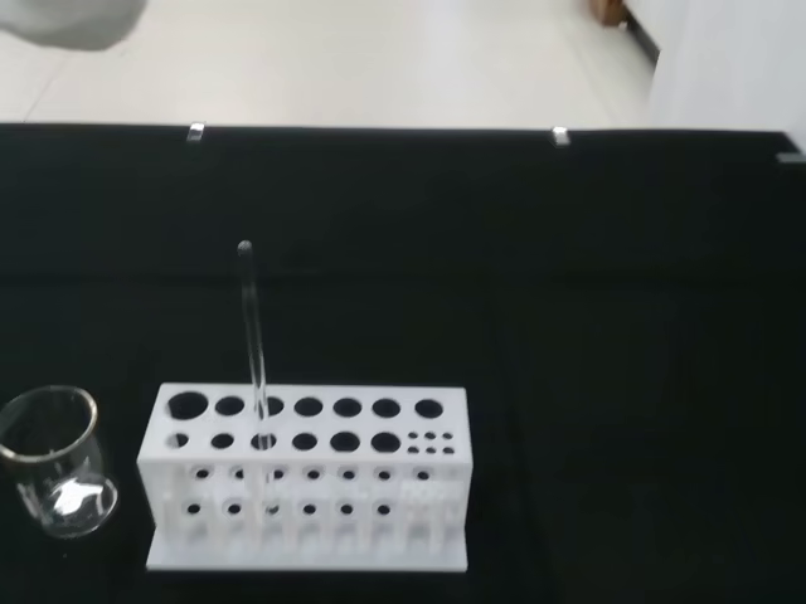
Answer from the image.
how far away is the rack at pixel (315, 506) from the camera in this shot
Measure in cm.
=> Approximately 59.2 centimeters
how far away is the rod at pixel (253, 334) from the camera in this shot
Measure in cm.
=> Approximately 49.8 centimeters
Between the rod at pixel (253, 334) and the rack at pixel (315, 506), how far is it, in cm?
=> Approximately 16.8 centimeters
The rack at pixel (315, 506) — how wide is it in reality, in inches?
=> Approximately 5.2 inches
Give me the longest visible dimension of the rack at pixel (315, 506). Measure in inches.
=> Approximately 9.0 inches
